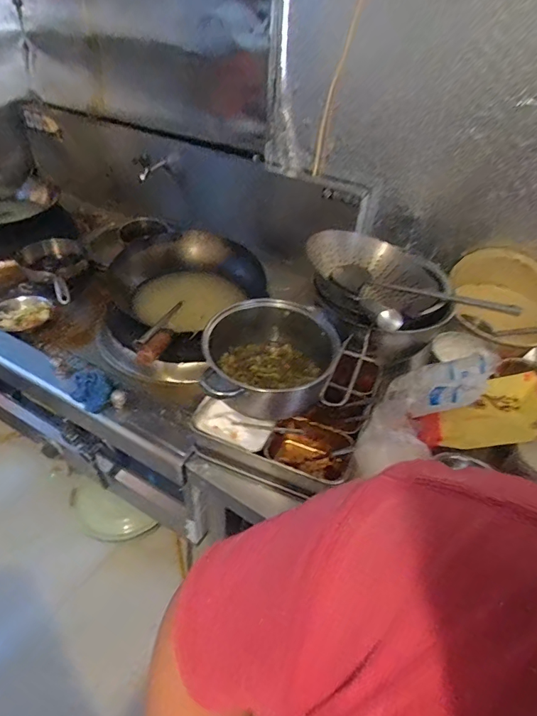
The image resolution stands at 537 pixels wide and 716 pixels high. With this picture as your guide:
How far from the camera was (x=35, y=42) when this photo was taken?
1495 mm

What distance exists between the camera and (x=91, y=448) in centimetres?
102.2

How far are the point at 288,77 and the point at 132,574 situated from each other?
141.7 centimetres

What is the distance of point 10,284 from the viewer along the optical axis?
120.7cm

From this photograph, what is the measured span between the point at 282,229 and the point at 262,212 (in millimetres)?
82

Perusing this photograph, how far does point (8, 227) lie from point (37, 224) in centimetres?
9.2

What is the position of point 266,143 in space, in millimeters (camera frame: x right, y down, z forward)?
(-7, -605, 1238)

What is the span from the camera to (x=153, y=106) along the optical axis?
139.1cm

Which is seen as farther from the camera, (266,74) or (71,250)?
(71,250)

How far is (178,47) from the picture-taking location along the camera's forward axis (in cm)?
122.8

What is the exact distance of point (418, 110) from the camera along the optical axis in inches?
37.21

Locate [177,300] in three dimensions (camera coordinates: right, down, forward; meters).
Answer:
(-0.229, -0.145, 1.099)

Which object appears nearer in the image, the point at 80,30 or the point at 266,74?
the point at 266,74

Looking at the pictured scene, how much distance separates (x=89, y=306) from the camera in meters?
1.143

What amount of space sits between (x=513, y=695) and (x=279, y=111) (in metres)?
1.269

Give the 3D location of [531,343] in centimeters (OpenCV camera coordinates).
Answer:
(58.4, -3.2, 97.2)

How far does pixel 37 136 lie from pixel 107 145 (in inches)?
10.90

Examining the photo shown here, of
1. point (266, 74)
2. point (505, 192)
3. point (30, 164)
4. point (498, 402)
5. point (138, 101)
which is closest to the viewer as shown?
point (498, 402)

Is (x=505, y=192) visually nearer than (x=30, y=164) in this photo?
Yes

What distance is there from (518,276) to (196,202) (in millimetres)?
1007

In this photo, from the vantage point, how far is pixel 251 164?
1227 millimetres

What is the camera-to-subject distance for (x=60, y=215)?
1.428m

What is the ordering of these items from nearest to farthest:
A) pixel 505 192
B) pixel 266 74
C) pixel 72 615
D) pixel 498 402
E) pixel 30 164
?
pixel 498 402, pixel 505 192, pixel 266 74, pixel 72 615, pixel 30 164
